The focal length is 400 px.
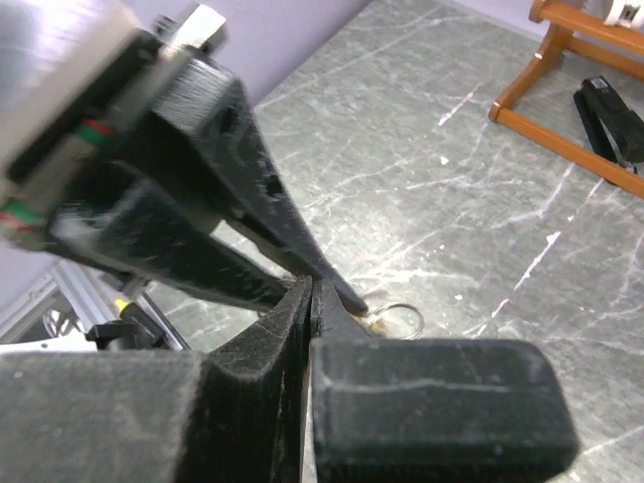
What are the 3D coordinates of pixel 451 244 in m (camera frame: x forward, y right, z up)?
(0.519, 0.160, -0.007)

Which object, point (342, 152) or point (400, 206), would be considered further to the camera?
point (342, 152)

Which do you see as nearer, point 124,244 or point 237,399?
point 237,399

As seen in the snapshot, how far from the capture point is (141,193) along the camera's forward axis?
0.095 m

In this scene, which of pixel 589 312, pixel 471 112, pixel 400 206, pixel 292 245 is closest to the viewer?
pixel 292 245

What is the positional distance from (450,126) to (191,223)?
1.824ft

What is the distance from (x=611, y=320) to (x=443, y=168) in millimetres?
278

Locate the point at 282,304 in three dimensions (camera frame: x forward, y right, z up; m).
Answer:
(0.114, -0.014, -0.019)

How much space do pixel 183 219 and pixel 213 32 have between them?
5.5cm

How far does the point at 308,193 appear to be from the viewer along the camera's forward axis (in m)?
0.595

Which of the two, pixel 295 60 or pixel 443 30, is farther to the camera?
pixel 295 60

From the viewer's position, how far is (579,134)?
1.795 ft

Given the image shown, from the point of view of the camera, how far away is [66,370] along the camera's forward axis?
0.038 metres

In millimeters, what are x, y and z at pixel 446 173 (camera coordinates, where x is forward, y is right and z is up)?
(563, 166, 93)

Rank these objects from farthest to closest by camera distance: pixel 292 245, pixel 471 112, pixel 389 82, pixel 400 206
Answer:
pixel 389 82
pixel 471 112
pixel 400 206
pixel 292 245

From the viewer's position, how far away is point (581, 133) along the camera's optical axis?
0.547 m

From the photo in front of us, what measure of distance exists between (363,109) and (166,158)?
0.567 meters

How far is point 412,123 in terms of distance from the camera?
2.008ft

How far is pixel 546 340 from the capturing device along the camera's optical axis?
17.69 inches

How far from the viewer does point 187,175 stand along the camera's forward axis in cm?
13.1

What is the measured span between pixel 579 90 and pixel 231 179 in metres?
0.615

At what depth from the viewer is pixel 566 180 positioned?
525 millimetres

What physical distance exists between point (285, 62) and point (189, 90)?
69.0 cm
